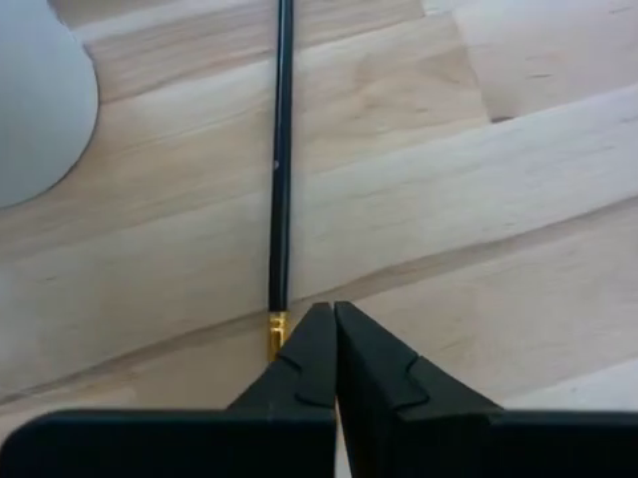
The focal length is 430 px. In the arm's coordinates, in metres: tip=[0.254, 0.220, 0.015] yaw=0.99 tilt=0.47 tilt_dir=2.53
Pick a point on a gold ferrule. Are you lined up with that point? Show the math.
Gold ferrule: pixel (278, 318)
Spot straight below the gripper: (324, 313)
Error right in the image ≈ -0.016 m
Error up in the image ≈ -0.002 m
Image right, in the arm's axes = (cos(yaw), sin(yaw)) = (cos(0.99), sin(0.99)) = (0.549, 0.836)
Image up, in the arm's axes = (-sin(yaw), cos(yaw)) = (-0.836, 0.549)
Move = error right × image right + error up × image up = -0.016 × (0.549, 0.836) + (-0.002) × (-0.836, 0.549) = (-0.007, -0.014) m
Goal = tip + move = (0.254, 0.220) + (-0.007, -0.014) = (0.247, 0.206) m
Length of the move = √((-0.007)² + (-0.014)²) = 0.016 m
Lined up (within 0.02 m)? 0.016 < 0.02, so yes
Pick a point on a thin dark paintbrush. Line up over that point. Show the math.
Thin dark paintbrush: pixel (281, 198)
Spot straight below the gripper: (324, 313)
Error right in the image ≈ -0.014 m
Error up in the image ≈ 0.038 m
Image right, in the arm's axes = (cos(yaw), sin(yaw)) = (cos(0.99), sin(0.99)) = (0.549, 0.836)
Image up, in the arm's axes = (-sin(yaw), cos(yaw)) = (-0.836, 0.549)
Move = error right × image right + error up × image up = -0.014 × (0.549, 0.836) + 0.038 × (-0.836, 0.549) = (-0.039, 0.009) m
Goal = tip + move = (0.254, 0.220) + (-0.039, 0.009) = (0.215, 0.229) m
Length of the move = √((-0.039)² + 0.009²) = 0.040 m
Already lined up (within 0.02 m)? 0.040 ≥ 0.02, so no
